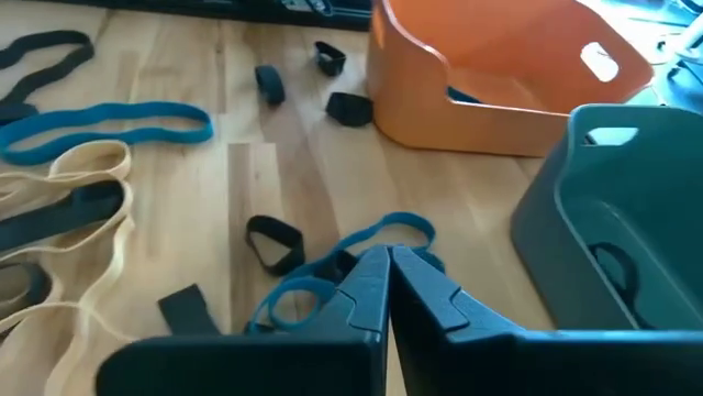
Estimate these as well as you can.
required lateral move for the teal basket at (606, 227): right
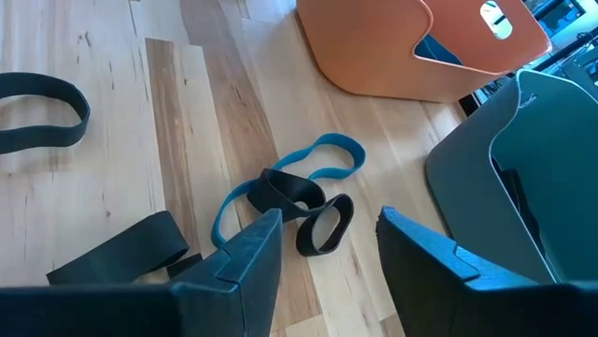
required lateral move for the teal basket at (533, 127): right
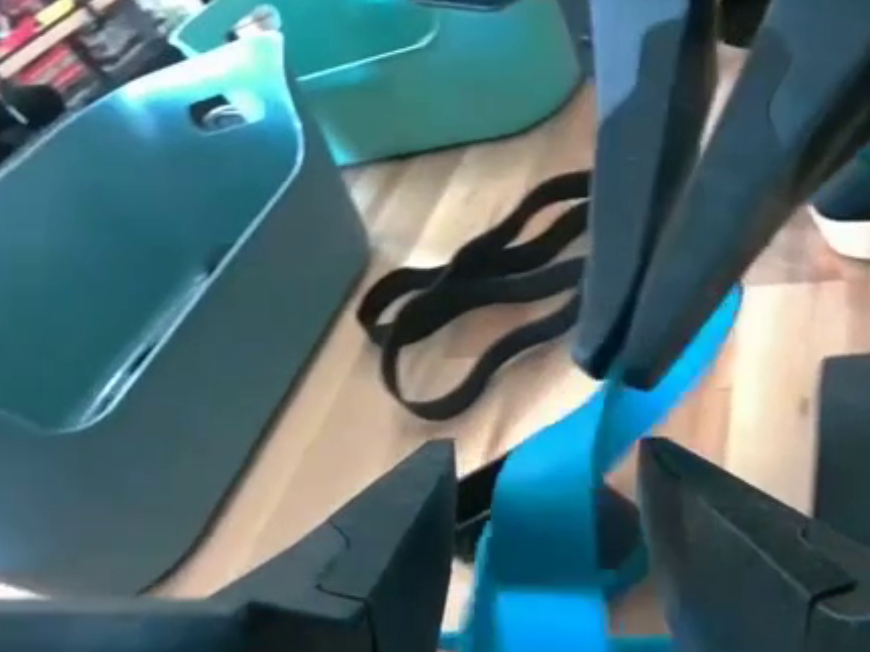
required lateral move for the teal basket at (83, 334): left
